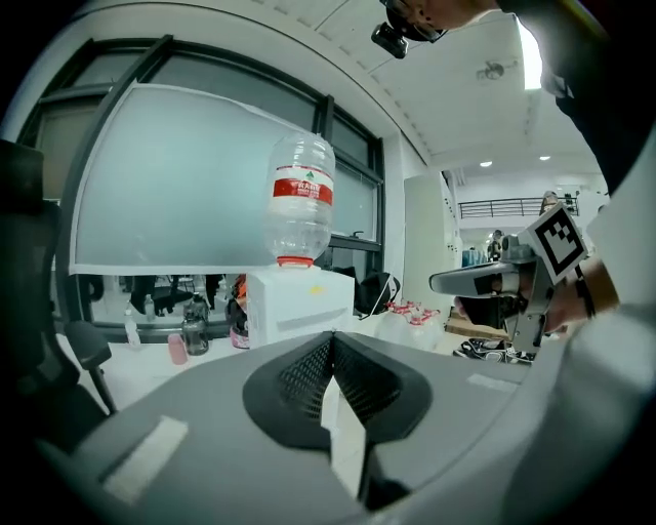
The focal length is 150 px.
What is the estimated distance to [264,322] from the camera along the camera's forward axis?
0.331m

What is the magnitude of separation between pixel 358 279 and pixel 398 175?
51.01 inches

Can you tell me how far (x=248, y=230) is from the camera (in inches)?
35.86

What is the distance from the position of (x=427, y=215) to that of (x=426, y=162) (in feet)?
5.418

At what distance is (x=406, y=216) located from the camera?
1521 mm

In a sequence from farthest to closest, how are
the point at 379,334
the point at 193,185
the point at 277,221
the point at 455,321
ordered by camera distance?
1. the point at 455,321
2. the point at 379,334
3. the point at 193,185
4. the point at 277,221

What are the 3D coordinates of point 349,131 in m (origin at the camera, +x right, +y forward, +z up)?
(0.230, 1.538, 1.525)

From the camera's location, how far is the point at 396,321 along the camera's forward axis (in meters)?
1.094

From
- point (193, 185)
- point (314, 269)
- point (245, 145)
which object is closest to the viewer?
point (314, 269)

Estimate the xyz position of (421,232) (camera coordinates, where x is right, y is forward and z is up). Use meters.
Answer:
(0.907, 1.391, 0.269)

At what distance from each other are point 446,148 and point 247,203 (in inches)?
119.93

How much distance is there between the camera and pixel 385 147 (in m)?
1.678

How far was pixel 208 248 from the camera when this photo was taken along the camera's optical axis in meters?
0.765

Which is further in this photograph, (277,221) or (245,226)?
(245,226)

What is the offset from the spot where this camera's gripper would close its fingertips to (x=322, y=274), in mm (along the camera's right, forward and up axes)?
(-29, 335, 11)

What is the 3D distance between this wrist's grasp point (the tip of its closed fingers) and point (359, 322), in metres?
1.214

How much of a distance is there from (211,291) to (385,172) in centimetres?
208.6

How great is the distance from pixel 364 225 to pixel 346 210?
289 mm

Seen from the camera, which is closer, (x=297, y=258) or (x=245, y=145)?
(x=297, y=258)

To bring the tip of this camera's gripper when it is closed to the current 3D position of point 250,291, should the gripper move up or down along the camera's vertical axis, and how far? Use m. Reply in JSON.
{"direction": "down", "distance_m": 0.048}

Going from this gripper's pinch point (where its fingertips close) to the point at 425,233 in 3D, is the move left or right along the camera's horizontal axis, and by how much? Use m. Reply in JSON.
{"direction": "right", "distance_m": 0.925}

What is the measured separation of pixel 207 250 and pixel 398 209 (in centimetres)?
174.2

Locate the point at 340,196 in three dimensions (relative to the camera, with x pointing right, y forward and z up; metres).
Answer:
(0.104, 1.397, 0.594)

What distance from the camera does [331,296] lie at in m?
0.439

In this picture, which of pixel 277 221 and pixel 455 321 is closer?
pixel 277 221

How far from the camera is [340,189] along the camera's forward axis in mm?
1394

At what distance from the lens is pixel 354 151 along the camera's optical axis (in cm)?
159.3
